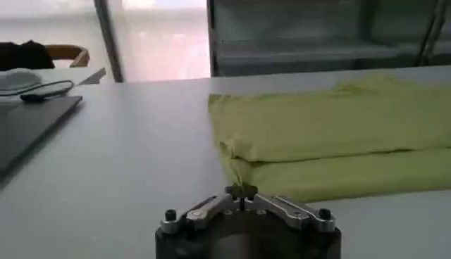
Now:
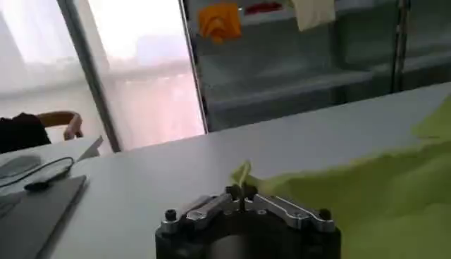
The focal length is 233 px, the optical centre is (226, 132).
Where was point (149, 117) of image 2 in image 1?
[157, 66]
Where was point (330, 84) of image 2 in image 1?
[350, 56]
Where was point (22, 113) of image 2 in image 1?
[31, 41]
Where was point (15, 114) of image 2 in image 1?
[22, 40]
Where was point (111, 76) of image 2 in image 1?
[123, 15]
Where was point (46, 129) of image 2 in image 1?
[54, 61]
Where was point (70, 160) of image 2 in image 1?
[69, 84]
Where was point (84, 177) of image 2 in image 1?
[80, 97]
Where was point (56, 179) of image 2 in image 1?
[52, 96]
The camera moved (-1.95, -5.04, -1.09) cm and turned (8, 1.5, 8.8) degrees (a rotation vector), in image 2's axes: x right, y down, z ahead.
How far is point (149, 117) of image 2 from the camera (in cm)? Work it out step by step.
In image 1: (157, 66)
Lens distortion: small
Without the rotation = (157, 66) rotated by (-8, -1.5, -8.8) degrees = (146, 111)
Shift in y = 111 − 117 = -6 px, too small to triangulate
Estimated depth ≈ 170.9 cm
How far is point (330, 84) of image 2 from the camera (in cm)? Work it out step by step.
In image 1: (350, 56)
Lens distortion: small
Without the rotation = (350, 56) rotated by (-8, -1.5, -8.8) degrees = (328, 75)
Shift in y = 75 − 84 = -9 px, too small to triangulate
Estimated depth ≈ 120.1 cm
